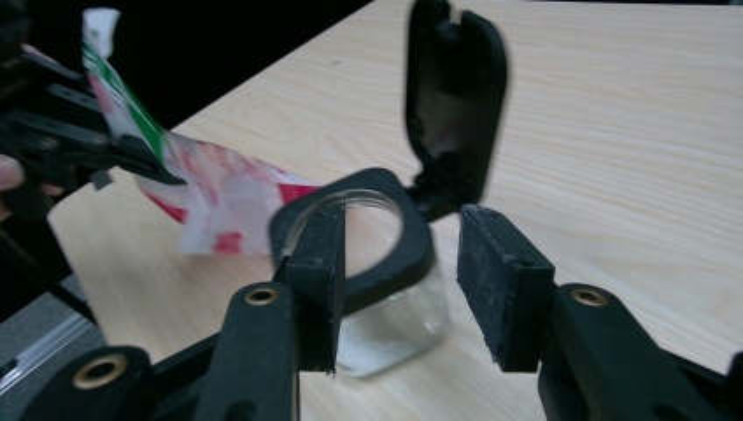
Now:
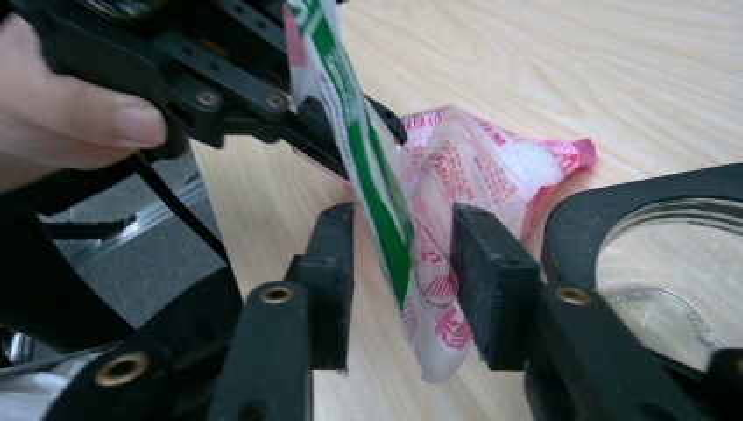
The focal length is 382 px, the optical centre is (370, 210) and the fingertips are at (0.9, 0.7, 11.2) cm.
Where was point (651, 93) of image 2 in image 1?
[398, 143]
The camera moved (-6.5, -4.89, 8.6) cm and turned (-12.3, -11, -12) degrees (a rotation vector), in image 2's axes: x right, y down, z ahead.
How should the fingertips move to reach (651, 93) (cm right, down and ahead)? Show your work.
Same point in image 1: (398, 143)
Lens distortion: small
Corrected for the turn = (398, 143) rotated by (12.3, 11, 12) degrees = (502, 66)
Disparity in x = 502 − 651 = -149 px
Pixels from centre = 502 − 370 = 132 px
Depth = (focal length × move right − pixels from centre × move ahead) ÷ disparity = (382 × (-6.5) − 132 × 8.6) ÷ (-149) = (-2483 − 1135.2) ÷ (-149) = -3618.2 ÷ (-149) = 24.3 cm
Right of the camera = (x − centre x) × depth ÷ focal length = (651 − 370) × 24.3 ÷ 382 = 17.9 cm
Down from the camera = (y − centre y) × depth ÷ focal length = (93 − 210) × 24.3 ÷ 382 = -7.4 cm
From the fingertips = (right, down, depth) − fingertips = (17.9, -7.4, 24.3) − (0.9, 0.7, 11.2) = (17.0, -8.1, 13.1) cm
Between the fingers? no
